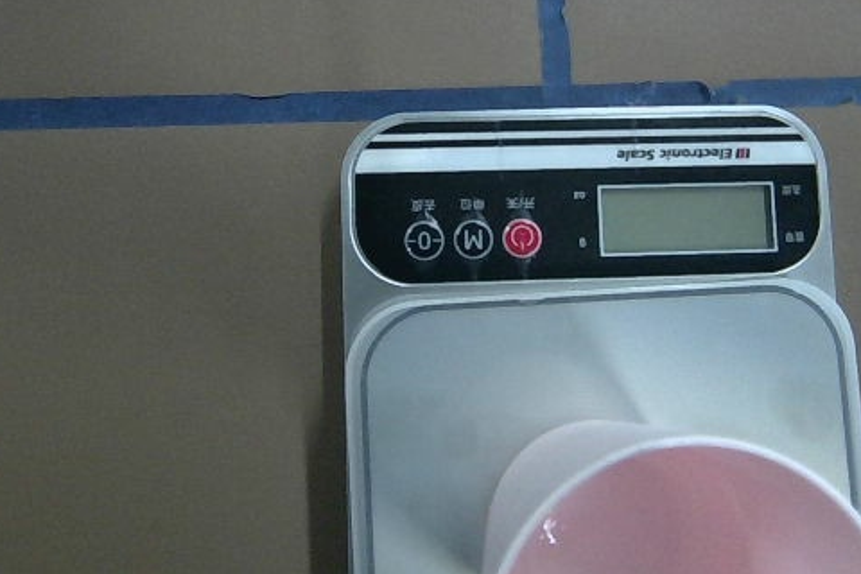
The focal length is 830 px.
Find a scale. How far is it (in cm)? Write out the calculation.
Location: (556, 266)
Opposite edges: (347, 369), (854, 354)
Apparent size = sqrt((854 - 347)**2 + (369 - 354)**2) = 507 px
Physical size ~ 14.3 cm
Distance from the camera = focal length * physical size / apparent size = 830 * 14.3 / 507 = 23.4 cm
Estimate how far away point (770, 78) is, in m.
0.279
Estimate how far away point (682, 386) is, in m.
0.233
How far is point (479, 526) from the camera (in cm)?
22.6
